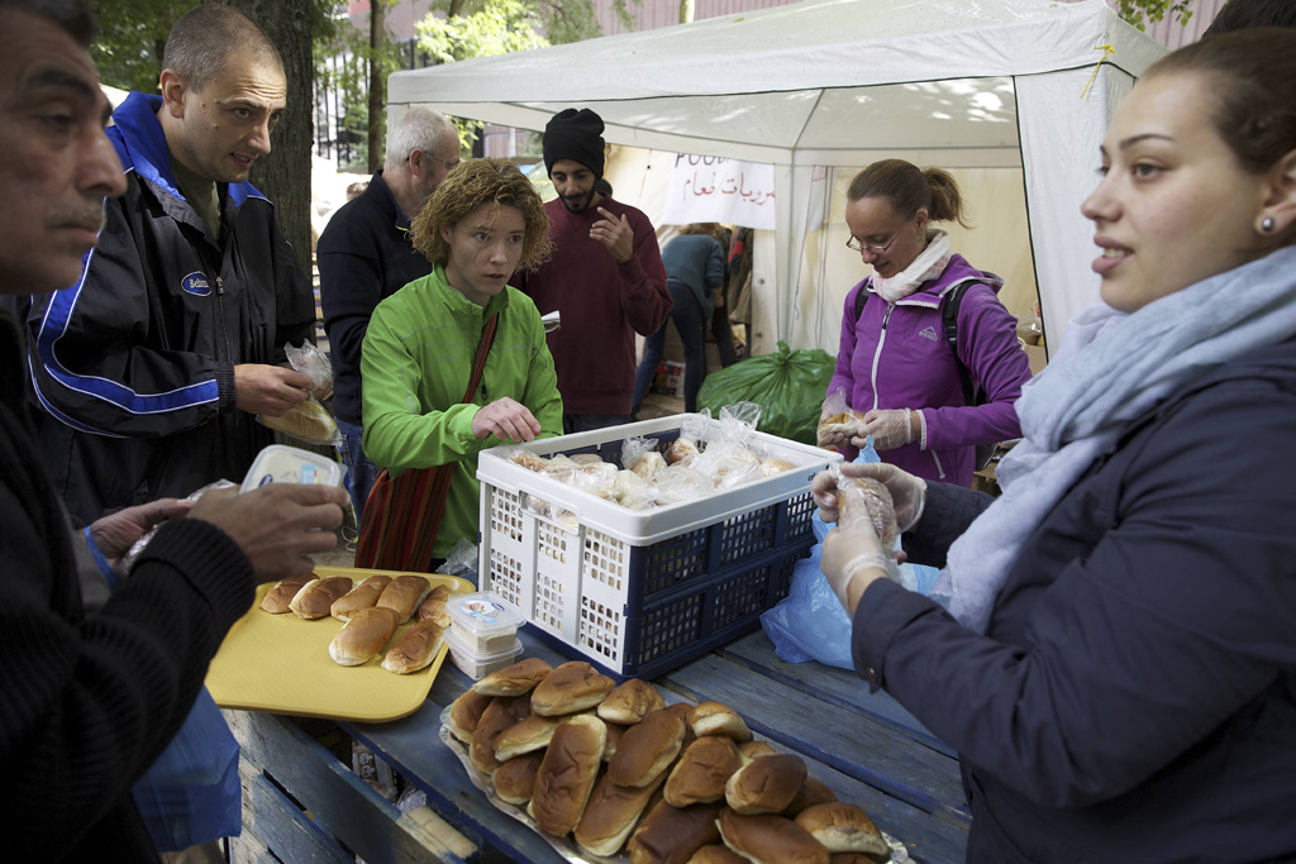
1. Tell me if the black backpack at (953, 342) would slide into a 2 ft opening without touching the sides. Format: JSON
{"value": true}
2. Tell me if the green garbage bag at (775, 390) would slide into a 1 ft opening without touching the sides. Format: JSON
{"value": false}
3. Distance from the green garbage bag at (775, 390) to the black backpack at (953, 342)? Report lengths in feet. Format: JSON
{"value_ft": 6.3}
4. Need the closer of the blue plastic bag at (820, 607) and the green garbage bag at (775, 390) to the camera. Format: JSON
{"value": "blue plastic bag"}
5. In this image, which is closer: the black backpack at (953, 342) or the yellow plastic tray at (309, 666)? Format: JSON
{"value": "yellow plastic tray"}
